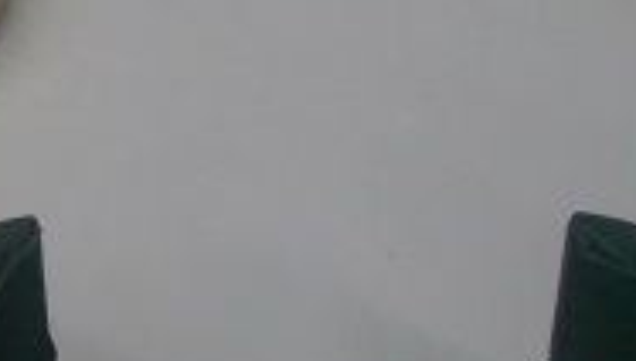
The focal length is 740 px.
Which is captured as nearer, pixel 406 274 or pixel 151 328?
pixel 151 328

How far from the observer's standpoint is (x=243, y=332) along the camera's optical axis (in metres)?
0.160

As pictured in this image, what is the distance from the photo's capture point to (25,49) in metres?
0.215

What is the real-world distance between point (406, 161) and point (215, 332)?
78 millimetres

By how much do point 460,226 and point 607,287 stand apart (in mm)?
106

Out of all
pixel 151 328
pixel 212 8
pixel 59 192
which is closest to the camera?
pixel 151 328

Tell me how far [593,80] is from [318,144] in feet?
0.340

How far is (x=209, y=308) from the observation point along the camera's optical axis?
0.162m

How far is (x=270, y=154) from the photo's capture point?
201 mm

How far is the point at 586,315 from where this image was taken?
92mm

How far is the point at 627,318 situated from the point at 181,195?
0.121m

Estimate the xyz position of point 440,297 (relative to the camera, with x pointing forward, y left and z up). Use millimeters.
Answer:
(177, -28, -28)

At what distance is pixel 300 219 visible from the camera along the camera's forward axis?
18.6 cm

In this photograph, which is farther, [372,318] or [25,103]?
[25,103]

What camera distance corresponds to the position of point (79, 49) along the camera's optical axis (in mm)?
220

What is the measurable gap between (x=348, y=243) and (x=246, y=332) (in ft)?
0.122

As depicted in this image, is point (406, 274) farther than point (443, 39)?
No

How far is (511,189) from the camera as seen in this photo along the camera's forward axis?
0.209 metres

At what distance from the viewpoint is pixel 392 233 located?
0.189m

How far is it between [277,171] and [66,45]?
0.260 feet

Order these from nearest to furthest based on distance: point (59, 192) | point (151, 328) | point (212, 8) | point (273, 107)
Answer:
1. point (151, 328)
2. point (59, 192)
3. point (273, 107)
4. point (212, 8)

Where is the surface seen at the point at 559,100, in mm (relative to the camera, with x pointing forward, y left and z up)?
(242, -75, 25)

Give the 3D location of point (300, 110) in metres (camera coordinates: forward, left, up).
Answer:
(0.216, 0.005, 0.020)
